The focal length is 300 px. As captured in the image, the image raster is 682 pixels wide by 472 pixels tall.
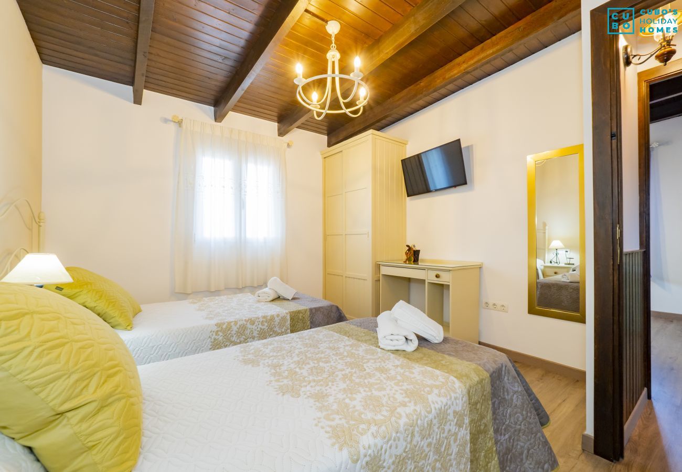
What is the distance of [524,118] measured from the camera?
2797 millimetres

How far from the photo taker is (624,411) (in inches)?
64.9

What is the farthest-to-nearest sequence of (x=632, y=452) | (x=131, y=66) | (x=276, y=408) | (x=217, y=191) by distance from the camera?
(x=217, y=191) > (x=131, y=66) > (x=632, y=452) > (x=276, y=408)

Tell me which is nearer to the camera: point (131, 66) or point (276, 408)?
point (276, 408)

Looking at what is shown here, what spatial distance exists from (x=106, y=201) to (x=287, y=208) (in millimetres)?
1954

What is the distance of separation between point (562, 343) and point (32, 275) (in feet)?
12.1

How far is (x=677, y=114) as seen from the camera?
13.3 ft

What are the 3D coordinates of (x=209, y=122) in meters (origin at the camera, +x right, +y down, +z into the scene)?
(-1.53, -1.32, 3.55)

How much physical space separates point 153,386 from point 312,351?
67 centimetres

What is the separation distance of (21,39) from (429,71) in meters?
3.31

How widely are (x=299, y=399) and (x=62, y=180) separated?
317cm

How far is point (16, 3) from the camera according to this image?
206cm

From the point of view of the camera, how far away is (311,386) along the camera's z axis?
1169 millimetres

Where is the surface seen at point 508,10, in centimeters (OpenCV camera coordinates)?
(126, -170, 229)

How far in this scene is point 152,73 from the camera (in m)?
2.94

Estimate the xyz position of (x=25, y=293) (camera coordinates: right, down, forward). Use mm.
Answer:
(-791, 145, 762)

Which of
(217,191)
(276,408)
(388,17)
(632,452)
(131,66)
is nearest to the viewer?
(276,408)

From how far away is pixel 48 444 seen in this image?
0.67 m

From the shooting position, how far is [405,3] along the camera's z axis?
2.19 meters

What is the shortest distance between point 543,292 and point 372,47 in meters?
2.56

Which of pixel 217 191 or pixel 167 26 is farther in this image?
pixel 217 191

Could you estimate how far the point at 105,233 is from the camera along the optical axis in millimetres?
2984

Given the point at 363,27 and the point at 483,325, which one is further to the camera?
the point at 483,325
